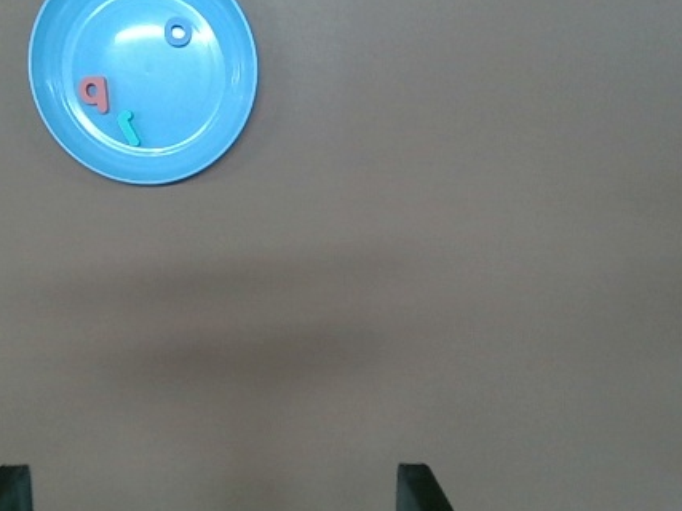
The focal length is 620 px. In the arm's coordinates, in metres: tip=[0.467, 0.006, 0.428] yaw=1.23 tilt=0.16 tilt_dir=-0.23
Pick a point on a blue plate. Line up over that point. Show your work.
Blue plate: at (203, 93)
Going straight down, the gripper lands at: (235, 196)
Error right in the image ≈ -0.026 m
Error up in the image ≈ 0.096 m
Image right, in the arm's axes = (cos(yaw), sin(yaw)) = (cos(1.23), sin(1.23)) = (0.334, 0.942)
Image up, in the arm's axes = (-sin(yaw), cos(yaw)) = (-0.942, 0.334)
Move = error right * image right + error up * image up = -0.026 * (0.334, 0.942) + 0.096 * (-0.942, 0.334) = (-0.099, 0.008) m
Target = tip + move = (0.467, 0.006) + (-0.099, 0.008) = (0.368, 0.014) m
Distance to move = sqrt((-0.099)^2 + 0.008^2) = 0.099 m
Lined up before moving (within 0.02 m)? 0.099 >= 0.02, so no
